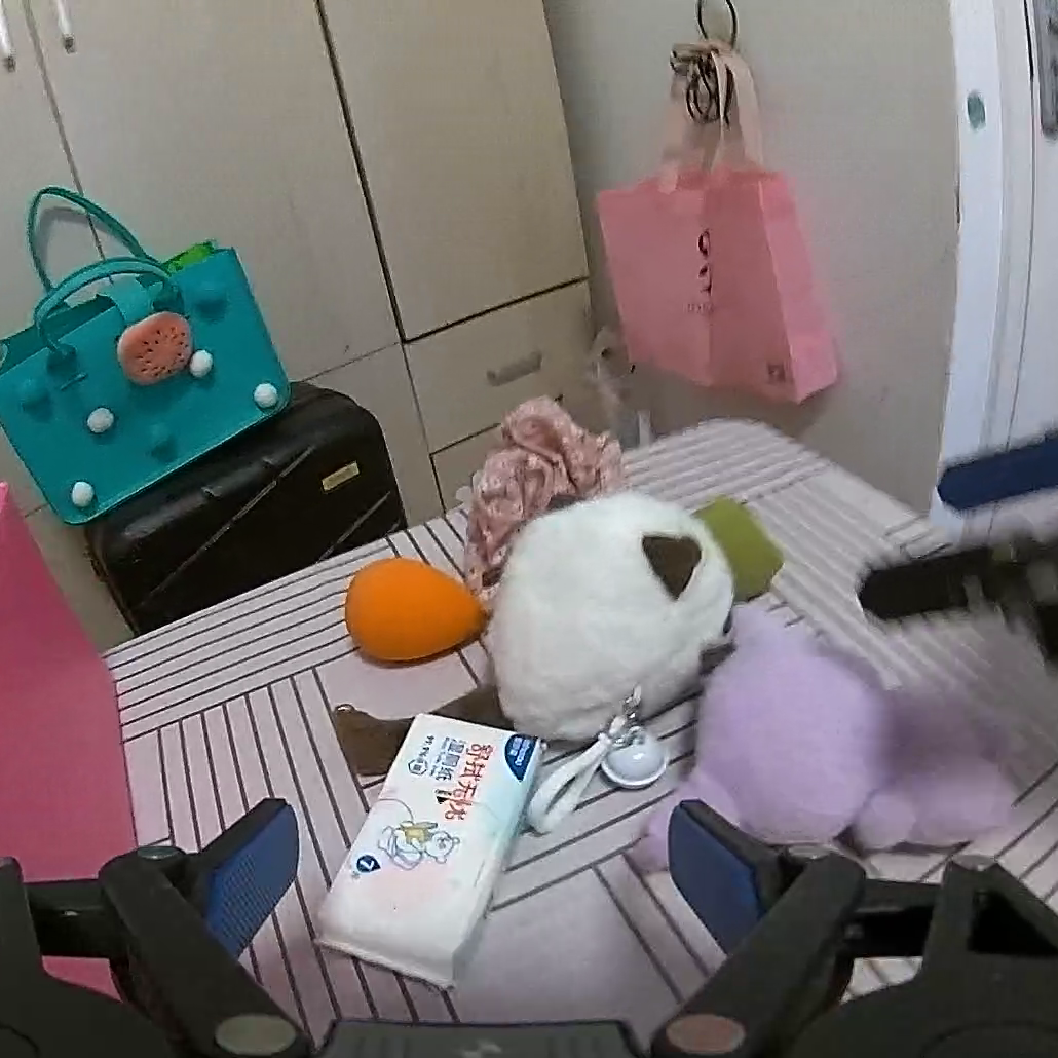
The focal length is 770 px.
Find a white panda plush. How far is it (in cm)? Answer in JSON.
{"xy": [608, 638], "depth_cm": 21.7}
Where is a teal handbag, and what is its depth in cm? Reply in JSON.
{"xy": [141, 366], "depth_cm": 67.2}
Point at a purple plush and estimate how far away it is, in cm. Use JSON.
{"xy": [829, 746], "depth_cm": 19.6}
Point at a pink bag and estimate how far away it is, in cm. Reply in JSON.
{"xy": [716, 278], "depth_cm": 80.8}
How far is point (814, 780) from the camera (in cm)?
19.3
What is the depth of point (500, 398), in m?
1.17
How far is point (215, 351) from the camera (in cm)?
73.7
